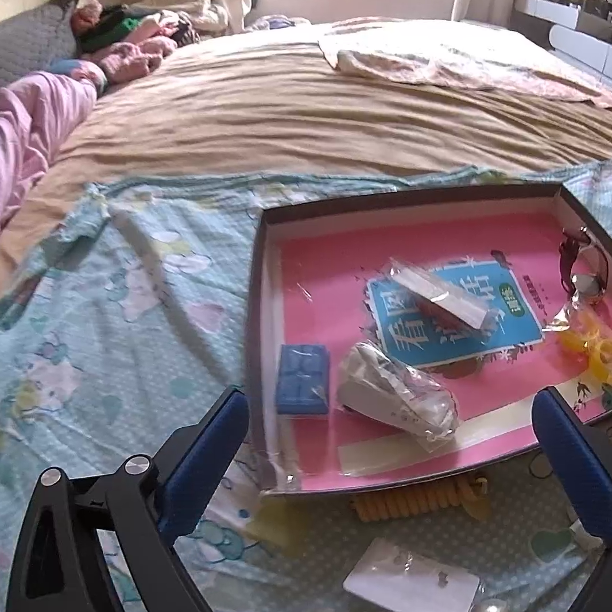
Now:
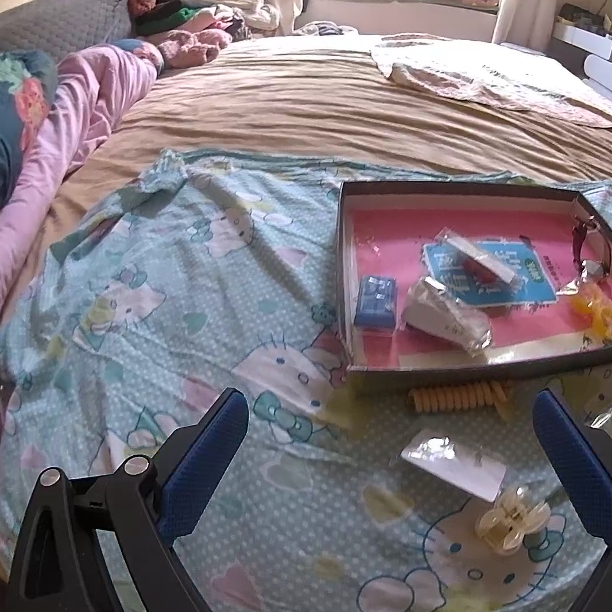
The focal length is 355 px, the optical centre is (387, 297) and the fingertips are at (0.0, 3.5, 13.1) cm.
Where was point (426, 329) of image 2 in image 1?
[368, 414]
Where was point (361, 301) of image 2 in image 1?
[281, 384]
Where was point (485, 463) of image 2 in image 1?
[452, 580]
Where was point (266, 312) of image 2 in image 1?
[179, 395]
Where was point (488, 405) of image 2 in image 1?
[453, 505]
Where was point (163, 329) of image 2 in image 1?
[85, 415]
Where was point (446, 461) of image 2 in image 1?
[402, 585]
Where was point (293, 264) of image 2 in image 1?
[207, 328]
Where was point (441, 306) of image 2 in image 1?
[384, 386]
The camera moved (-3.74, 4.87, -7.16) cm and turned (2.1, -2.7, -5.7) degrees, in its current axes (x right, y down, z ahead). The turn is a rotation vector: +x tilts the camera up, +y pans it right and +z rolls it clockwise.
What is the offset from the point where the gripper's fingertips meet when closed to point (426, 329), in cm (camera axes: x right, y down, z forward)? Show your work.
In image 1: (368, 414)
Lens distortion: small
Without the rotation = (368, 414) rotated by (-2.1, 2.7, 5.7) degrees = (372, 427)
Parallax in y = 427 − 329 = 98 px
Pixels from centre = 427 − 297 = 130 px
Depth = (focal length × move down − pixels from centre × move ahead) / parallax = (355 × 4.87 − 130 × (-7.16)) / 98 = (1728.85 − (-930.8)) / 98 = 2659.65 / 98 = 27.1 cm
Right of the camera = (x − centre x) × depth / focal length = (426 − 387) × 27.1 / 355 = 3.0 cm
Down from the camera = (y − centre y) × depth / focal length = (329 − 297) × 27.1 / 355 = 2.4 cm
Offset = (right, down, depth) − fingertips = (3.0, 2.4, 27.1) − (0.0, 3.5, 13.1) = (3.0, -1.1, 14.0) cm
Would closing now pinch that exact spot? no
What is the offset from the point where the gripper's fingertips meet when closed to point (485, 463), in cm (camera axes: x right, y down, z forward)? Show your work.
In image 1: (452, 580)
Lens distortion: too large to triangulate
Depth by eye ≈ 20.4 cm
Right of the camera ≈ 6.3 cm
Down from the camera ≈ 10.7 cm
Offset = (right, down, depth) − fingertips = (6.3, 10.7, 20.4) − (0.0, 3.5, 13.1) = (6.3, 7.2, 7.3) cm
Would closing now pinch that exact spot? no
